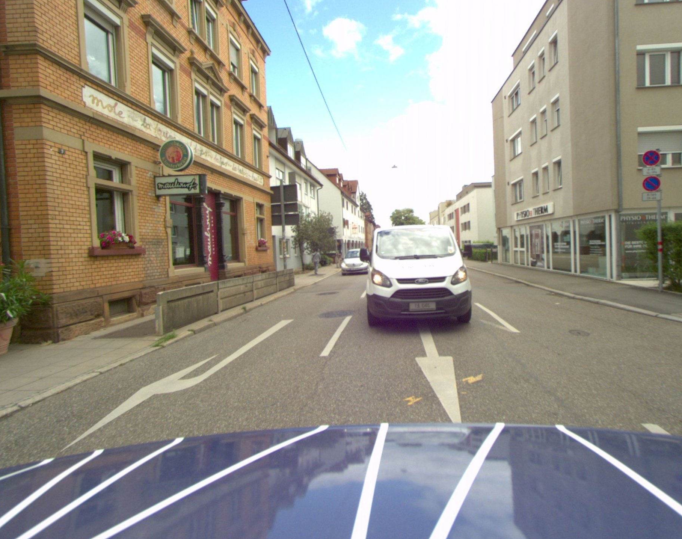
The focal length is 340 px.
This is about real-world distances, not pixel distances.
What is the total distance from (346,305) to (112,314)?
18.0 feet

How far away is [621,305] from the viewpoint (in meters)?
7.58

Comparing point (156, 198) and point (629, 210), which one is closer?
point (156, 198)

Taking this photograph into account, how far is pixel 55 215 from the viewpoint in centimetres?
692

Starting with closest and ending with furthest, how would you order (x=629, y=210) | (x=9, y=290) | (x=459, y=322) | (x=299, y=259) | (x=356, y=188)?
(x=459, y=322) < (x=9, y=290) < (x=629, y=210) < (x=299, y=259) < (x=356, y=188)

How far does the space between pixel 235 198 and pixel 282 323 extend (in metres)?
7.25

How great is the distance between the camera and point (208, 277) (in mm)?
11857

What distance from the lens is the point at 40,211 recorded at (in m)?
6.70

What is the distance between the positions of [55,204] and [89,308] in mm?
2041

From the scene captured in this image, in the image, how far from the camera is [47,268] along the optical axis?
22.4 feet

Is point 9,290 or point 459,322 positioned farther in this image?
point 9,290

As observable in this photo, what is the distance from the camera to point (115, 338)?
764 cm

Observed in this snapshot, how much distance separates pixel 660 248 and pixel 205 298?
11386 millimetres

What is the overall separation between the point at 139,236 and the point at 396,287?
21.9ft

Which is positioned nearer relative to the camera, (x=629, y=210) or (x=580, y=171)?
(x=629, y=210)

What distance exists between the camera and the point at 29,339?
22.4 feet

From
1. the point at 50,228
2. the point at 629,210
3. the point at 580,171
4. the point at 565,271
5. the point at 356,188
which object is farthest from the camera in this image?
the point at 356,188

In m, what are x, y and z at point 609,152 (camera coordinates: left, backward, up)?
(-9.26, -10.44, 4.00)

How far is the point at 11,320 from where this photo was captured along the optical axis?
20.0ft

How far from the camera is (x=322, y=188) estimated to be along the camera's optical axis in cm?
3665

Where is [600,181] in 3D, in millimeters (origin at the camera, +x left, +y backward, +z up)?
(-9339, -10972, 3119)

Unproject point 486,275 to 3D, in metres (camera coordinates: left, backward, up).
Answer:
(-7.78, -17.19, -0.34)

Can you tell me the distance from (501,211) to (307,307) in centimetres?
1774
